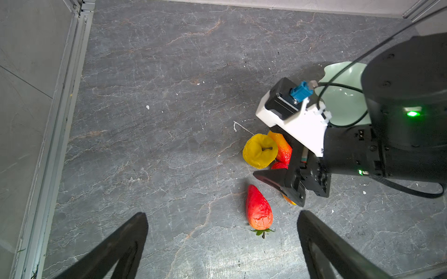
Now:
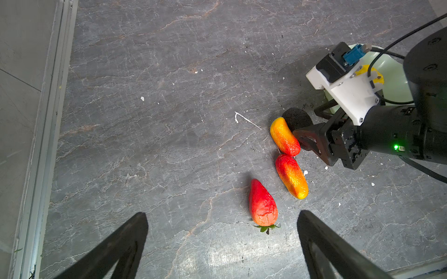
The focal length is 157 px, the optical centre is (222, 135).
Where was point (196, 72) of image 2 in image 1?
[198, 83]
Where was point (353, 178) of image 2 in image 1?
[346, 186]
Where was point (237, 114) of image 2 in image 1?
[235, 123]
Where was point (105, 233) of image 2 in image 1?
[107, 234]
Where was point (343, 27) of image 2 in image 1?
[334, 46]
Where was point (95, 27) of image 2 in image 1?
[107, 41]
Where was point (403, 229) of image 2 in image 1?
[394, 237]
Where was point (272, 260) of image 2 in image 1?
[268, 265]
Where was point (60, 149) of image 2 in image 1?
[68, 153]
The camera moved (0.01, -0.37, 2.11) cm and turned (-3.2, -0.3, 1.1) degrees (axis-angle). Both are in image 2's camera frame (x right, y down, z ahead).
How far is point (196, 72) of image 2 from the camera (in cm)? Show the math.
Same point in image 1: (198, 83)
Lens distortion: small
Without the rotation = (198, 83) rotated by (3.2, 0.3, -1.1) degrees = (197, 74)
Shift in y = 74 − 72 = 2 px, too small to triangulate
Estimated depth ≈ 35.7 cm
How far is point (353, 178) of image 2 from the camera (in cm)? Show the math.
Same point in image 1: (346, 186)
Lens distortion: small
Without the rotation = (346, 186) rotated by (3.2, 0.3, -1.1) degrees = (346, 174)
Shift in x = 346 − 353 = -7 px, too small to triangulate
Estimated depth ≈ 34.4 cm
